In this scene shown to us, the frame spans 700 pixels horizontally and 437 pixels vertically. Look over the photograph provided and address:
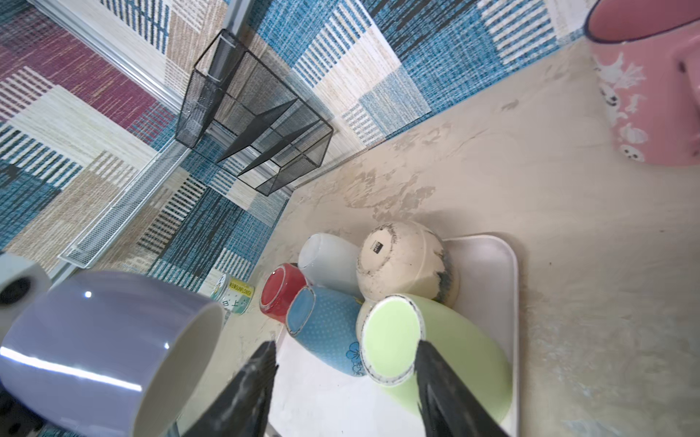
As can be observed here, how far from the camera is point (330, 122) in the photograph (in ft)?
2.17

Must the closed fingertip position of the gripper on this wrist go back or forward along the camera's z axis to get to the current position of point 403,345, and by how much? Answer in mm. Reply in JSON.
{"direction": "forward", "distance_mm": 69}

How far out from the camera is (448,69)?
45.5cm

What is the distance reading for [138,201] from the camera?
2.212 feet

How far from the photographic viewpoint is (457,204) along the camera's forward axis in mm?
334

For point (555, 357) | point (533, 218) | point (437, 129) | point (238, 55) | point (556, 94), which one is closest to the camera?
point (555, 357)

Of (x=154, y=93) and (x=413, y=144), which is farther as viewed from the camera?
(x=154, y=93)

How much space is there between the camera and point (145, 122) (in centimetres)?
74.9

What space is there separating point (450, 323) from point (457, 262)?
0.401ft

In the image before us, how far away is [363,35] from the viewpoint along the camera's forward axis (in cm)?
46.5

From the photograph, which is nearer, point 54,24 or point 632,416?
point 632,416

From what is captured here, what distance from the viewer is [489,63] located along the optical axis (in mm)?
424

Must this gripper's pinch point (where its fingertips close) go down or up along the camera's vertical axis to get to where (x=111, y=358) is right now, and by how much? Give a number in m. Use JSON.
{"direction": "down", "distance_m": 0.027}

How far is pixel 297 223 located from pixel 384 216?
1.241 feet

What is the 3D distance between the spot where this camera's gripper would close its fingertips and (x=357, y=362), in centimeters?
21.4

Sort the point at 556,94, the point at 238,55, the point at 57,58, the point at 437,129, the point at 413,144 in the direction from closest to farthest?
the point at 556,94 → the point at 437,129 → the point at 413,144 → the point at 238,55 → the point at 57,58

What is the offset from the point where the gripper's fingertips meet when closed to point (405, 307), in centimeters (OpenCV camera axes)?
(4.3, 1.1, 8.4)

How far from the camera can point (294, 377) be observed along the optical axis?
1.263 feet

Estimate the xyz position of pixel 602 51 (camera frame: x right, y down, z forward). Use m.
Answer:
(0.172, -0.104, 0.164)

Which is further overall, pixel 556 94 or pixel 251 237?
pixel 251 237

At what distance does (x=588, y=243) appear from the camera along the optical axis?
209mm

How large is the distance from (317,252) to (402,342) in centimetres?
17.4

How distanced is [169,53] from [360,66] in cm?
53.0

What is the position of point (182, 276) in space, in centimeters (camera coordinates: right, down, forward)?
(-50.5, 17.2, 75.6)

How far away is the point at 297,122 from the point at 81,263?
1.996 ft

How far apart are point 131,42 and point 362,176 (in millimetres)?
718

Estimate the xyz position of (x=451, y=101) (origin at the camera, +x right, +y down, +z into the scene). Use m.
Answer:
(0.214, -0.217, 0.497)
